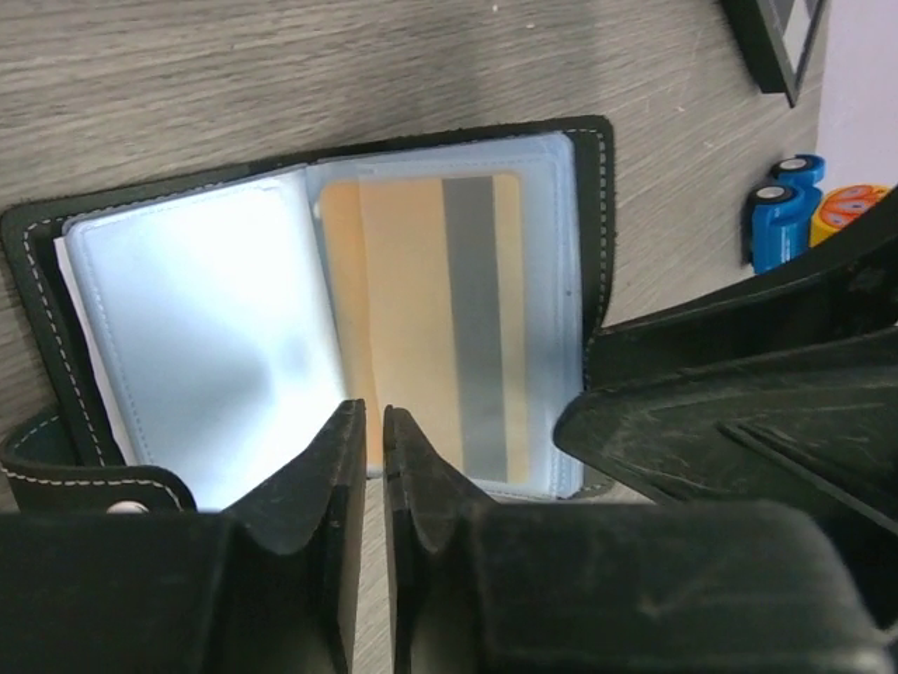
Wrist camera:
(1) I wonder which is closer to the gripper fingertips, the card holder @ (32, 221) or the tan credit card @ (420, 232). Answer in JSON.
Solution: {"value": "tan credit card"}
